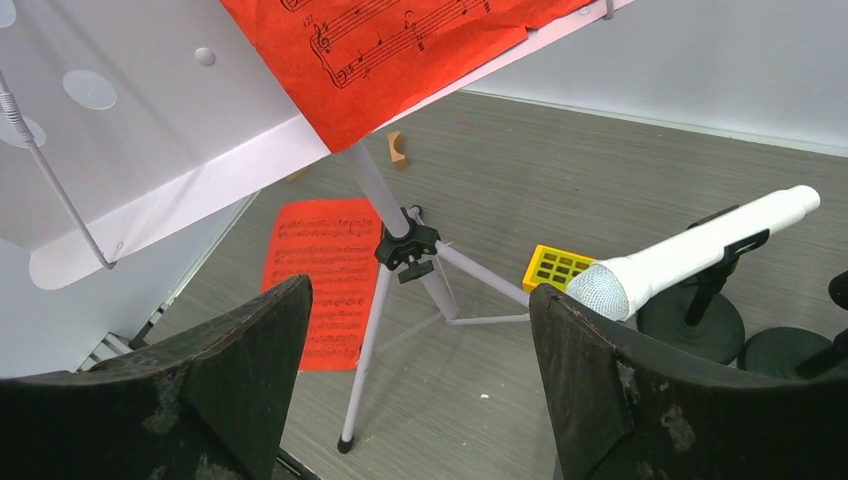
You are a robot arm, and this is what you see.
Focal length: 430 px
Question: Splitting the image with a vertical line between the red sheet-music page seen at <360, 55> and the white microphone seen at <619, 282>, is the white microphone seen at <619, 282> in the left or right part?
Answer: right

Question: Suppose the white microphone seen at <619, 282> moved straight down the image without any sideways drift. Would it end up in the right half of the frame?
Answer: yes

Question: For a time-of-flight sensor at the lens, would the white microphone seen at <619, 282> or the red sheet-music page seen at <360, 55> return its echo later? Answer the white microphone seen at <619, 282> or the red sheet-music page seen at <360, 55>.
Answer: the white microphone

